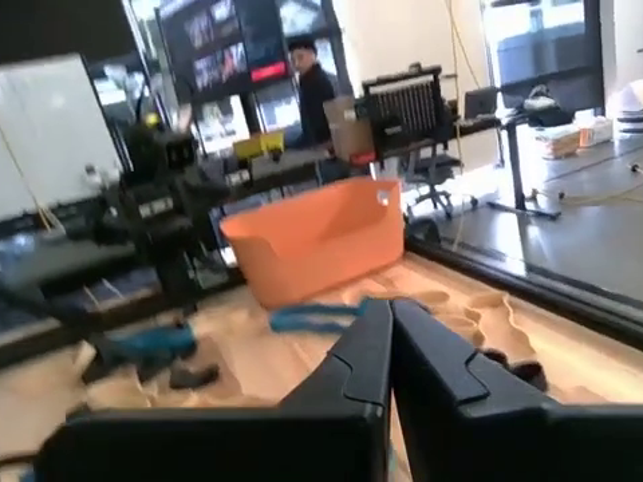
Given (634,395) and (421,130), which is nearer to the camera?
(634,395)

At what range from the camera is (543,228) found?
9.798ft

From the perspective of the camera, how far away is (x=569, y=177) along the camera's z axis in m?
3.800

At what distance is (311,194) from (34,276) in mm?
638

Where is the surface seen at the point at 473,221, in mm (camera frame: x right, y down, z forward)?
(1246, -159, 3478)

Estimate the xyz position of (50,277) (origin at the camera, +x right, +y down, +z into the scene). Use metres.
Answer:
(-0.575, 0.078, 0.959)

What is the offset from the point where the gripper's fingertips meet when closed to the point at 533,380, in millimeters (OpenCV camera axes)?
(149, 92, 223)

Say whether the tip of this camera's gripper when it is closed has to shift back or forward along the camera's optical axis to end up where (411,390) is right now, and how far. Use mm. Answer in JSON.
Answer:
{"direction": "back", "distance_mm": 30}

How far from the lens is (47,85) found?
9.667ft

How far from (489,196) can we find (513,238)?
3.355 ft

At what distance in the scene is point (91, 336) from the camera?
1.948 ft

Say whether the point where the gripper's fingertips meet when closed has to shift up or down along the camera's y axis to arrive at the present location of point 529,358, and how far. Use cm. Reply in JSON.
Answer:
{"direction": "down", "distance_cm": 8.4}

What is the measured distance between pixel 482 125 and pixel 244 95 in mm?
2087

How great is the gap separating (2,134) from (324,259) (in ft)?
10.468

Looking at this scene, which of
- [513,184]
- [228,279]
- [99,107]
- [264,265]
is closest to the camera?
[264,265]

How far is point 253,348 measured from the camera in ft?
1.759

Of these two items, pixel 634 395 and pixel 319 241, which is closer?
pixel 634 395

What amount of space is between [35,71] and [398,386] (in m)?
3.557

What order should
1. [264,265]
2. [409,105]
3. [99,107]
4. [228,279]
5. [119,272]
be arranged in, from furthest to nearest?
[99,107]
[409,105]
[119,272]
[228,279]
[264,265]

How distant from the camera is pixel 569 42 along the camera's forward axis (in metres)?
4.731

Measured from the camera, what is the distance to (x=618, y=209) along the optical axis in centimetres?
293.3

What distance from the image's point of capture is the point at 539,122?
3.121m

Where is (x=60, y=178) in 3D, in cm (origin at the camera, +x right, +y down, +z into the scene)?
(-179.0, -43.0, 310.8)

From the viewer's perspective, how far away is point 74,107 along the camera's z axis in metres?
3.028

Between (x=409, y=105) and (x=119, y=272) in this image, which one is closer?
(x=119, y=272)

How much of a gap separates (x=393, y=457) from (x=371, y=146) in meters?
2.280

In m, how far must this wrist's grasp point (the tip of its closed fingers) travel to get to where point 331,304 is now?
0.493
